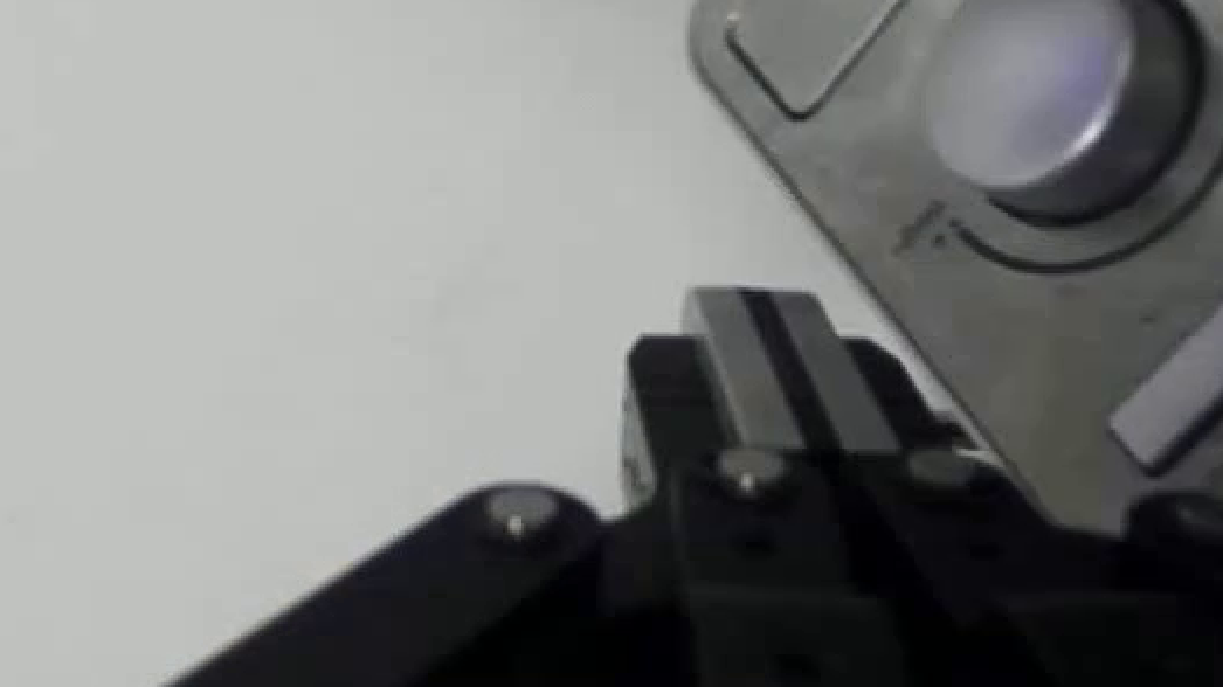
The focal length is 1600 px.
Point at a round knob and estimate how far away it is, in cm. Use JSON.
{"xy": [1039, 87], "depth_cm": 19.5}
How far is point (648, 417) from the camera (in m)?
0.14
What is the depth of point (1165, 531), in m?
0.12
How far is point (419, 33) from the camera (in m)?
0.27
